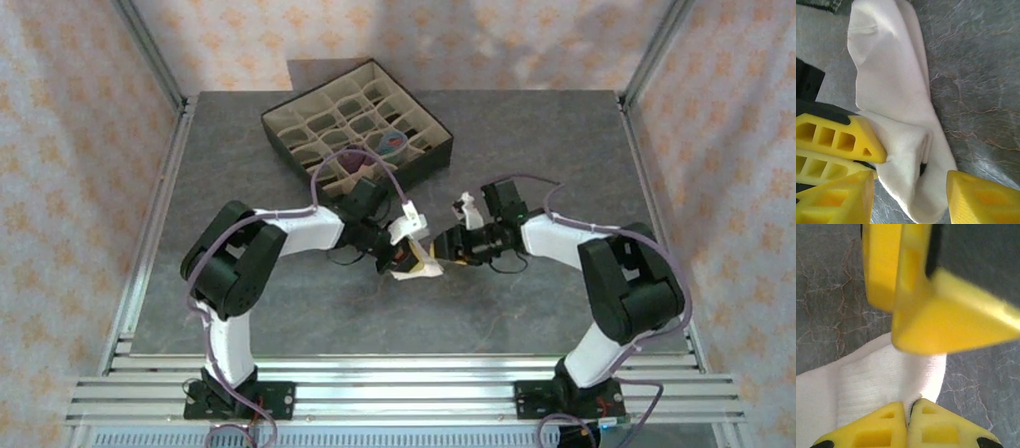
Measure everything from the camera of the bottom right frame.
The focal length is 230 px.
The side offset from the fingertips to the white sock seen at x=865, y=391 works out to 2 cm to the left.
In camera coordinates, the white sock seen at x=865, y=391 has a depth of 10 cm.
